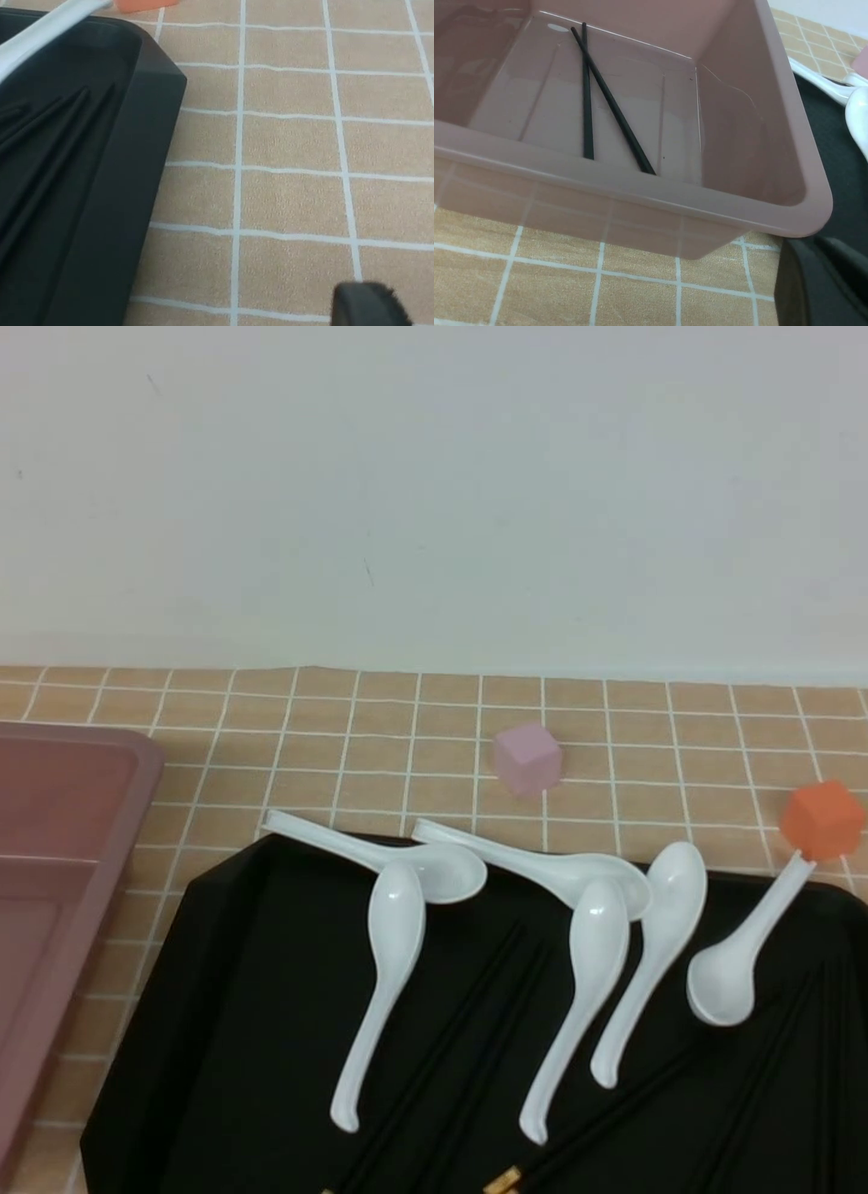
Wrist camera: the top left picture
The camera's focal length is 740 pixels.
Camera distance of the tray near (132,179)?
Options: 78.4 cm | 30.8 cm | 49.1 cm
30.8 cm
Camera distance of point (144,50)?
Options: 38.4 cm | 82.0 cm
38.4 cm
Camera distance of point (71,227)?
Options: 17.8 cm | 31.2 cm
31.2 cm
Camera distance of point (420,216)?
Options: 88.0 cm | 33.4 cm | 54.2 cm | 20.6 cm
33.4 cm
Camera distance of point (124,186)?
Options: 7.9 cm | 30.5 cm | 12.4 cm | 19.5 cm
30.5 cm
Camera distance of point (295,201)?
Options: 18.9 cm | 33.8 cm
33.8 cm
